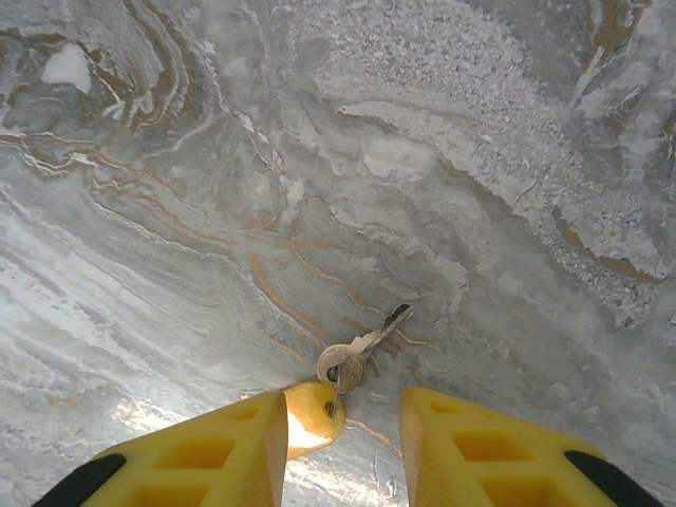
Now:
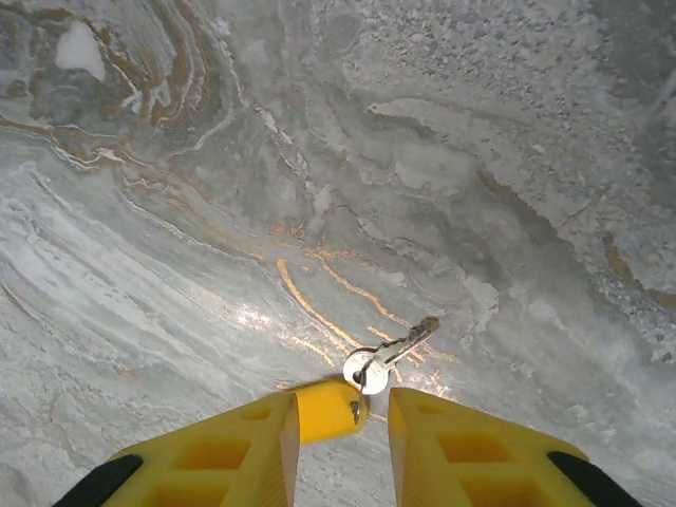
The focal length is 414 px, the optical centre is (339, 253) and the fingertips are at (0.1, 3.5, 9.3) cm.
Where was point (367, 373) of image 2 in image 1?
[342, 370]
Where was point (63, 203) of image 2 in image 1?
[21, 209]
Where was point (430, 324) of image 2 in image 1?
[404, 309]
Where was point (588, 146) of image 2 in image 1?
[527, 135]
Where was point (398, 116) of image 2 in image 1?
[365, 116]
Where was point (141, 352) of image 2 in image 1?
[83, 373]
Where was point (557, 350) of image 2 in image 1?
[529, 324]
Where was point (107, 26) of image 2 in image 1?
[99, 48]
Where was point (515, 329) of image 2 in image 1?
[487, 306]
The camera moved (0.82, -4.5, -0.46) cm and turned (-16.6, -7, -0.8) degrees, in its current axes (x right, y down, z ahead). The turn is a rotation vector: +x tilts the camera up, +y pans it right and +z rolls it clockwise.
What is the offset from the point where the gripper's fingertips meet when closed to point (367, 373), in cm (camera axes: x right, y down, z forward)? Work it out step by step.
In image 1: (342, 370)
Lens distortion: small
Corrected for the turn = (342, 370) rotated by (16.6, 7, 0.8) degrees = (391, 248)
Disparity in y = 248 − 373 = -125 px
Pixels from centre = 248 − 253 = -5 px
Depth = (focal length × move down − pixels from centre × move ahead) ÷ disparity = (414 × (-4.5) − (-5) × (-0.46)) ÷ (-125) = (-1863 − 2.3) ÷ (-125) = -1865.3 ÷ (-125) = 14.9 cm
Right of the camera = (x − centre x) × depth ÷ focal length = (367 − 339) × 14.9 ÷ 414 = 1.0 cm
Down from the camera = (y − centre y) × depth ÷ focal length = (373 − 253) × 14.9 ÷ 414 = 4.3 cm
Offset = (right, down, depth) − fingertips = (1.0, 4.3, 14.9) − (0.1, 3.5, 9.3) = (0.9, 0.8, 5.6) cm
If I closed now, would that point be between the fingertips? no
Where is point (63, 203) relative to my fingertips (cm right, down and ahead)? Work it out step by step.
In image 1: (21, 209)
Lens distortion: small
Corrected for the turn = (21, 209) rotated by (16.6, 7, 0.8) degrees = (77, 85)
Disparity in y = 85 − 203 = -118 px
Pixels from centre = 85 − 253 = -168 px
Depth = (focal length × move down − pixels from centre × move ahead) ÷ disparity = (414 × (-4.5) − (-168) × (-0.46)) ÷ (-118) = (-1863 − 77.28) ÷ (-118) = -1940.28 ÷ (-118) = 16.4 cm
Right of the camera ≈ -11.1 cm
Down from the camera ≈ -2.0 cm
Offset = (right, down, depth) − fingertips = (-11.1, -2.0, 16.4) − (0.1, 3.5, 9.3) = (-11.2, -5.5, 7.1) cm
If I closed now, would that point be between the fingertips? no
